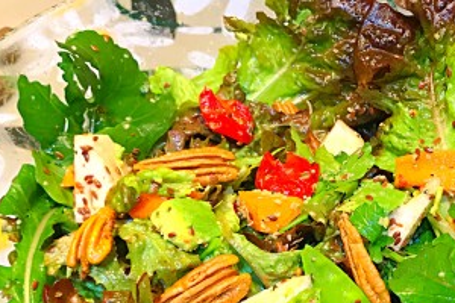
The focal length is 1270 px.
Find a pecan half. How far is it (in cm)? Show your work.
Pixel: (197, 164)
Opposite edges: (137, 162), (238, 168)
Size in pixels = √((238 − 137)² + (168 − 162)²) = 101 px
Physical size ≈ 3.2 cm
Depth = focal length × physical size ÷ size in pixels = 1270 × 3.2 ÷ 101 = 40.2 cm
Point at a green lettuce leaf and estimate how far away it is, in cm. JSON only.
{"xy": [448, 109], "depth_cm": 41.0}
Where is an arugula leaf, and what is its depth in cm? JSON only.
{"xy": [29, 255], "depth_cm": 39.2}
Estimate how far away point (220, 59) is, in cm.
44.7
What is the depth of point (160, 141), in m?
0.433
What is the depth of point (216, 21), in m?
0.458
